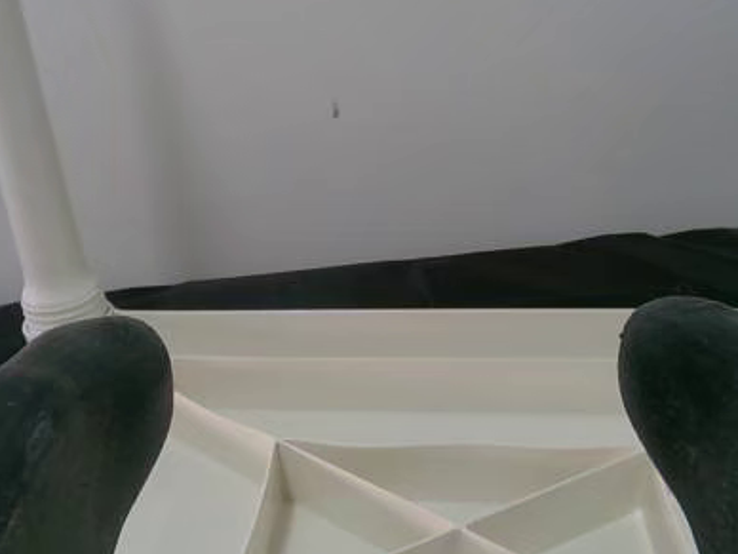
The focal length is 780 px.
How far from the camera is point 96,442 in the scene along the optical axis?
0.254 feet

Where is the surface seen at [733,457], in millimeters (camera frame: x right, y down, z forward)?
(37, 19, 80)

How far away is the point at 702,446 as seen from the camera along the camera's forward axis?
86 millimetres

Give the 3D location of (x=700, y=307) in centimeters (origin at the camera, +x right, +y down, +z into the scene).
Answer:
(3.9, 0.4, 9.2)

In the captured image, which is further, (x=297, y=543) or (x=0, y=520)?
(x=297, y=543)

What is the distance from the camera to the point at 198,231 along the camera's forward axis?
632 millimetres

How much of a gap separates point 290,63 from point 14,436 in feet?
1.79

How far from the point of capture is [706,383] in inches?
3.33

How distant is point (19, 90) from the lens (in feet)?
1.23

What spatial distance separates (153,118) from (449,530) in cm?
42.6

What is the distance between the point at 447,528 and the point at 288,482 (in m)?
0.08

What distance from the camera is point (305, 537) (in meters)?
0.30

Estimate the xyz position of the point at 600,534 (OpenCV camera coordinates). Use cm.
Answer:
(8.8, 9.8, 29.6)

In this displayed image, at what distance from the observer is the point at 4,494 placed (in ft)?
0.19

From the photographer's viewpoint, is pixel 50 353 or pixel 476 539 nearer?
pixel 50 353

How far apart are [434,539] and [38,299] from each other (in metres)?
0.28

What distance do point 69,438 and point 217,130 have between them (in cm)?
55.1

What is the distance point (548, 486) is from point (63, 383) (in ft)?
0.87

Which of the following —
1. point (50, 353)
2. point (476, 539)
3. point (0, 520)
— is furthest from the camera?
point (476, 539)

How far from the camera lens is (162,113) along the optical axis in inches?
23.07

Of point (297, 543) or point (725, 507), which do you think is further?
point (297, 543)

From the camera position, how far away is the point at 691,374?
8.7cm

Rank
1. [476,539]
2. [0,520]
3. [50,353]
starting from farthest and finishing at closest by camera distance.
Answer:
1. [476,539]
2. [50,353]
3. [0,520]
